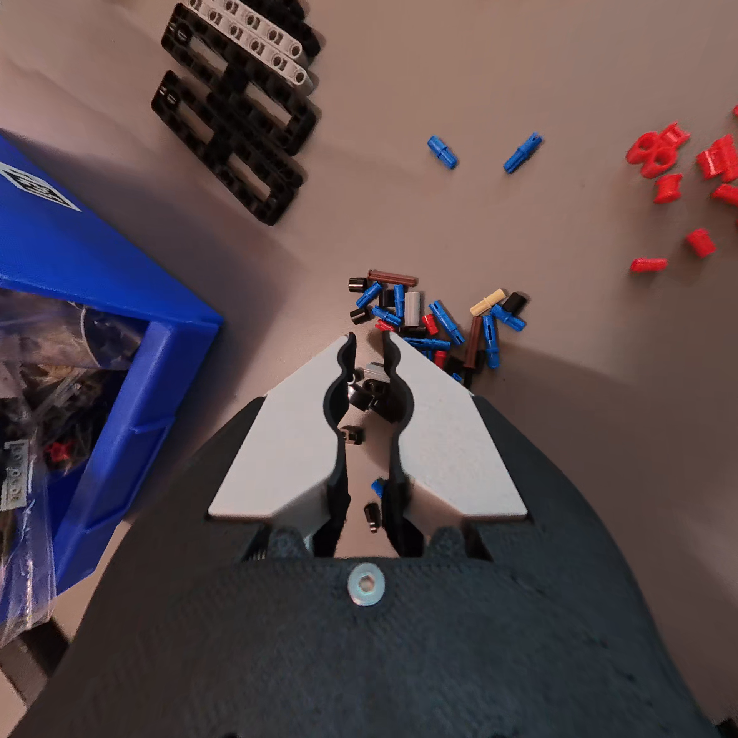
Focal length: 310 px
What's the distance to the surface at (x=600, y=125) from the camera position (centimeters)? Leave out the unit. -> 12.5
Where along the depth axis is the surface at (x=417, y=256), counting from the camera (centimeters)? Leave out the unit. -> 15.2
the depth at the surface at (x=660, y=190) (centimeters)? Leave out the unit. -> 11.7
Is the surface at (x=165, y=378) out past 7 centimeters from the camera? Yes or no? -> yes
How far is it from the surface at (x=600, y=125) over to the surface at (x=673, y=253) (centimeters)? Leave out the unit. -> 5.9
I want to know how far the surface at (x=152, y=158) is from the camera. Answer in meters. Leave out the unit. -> 0.193
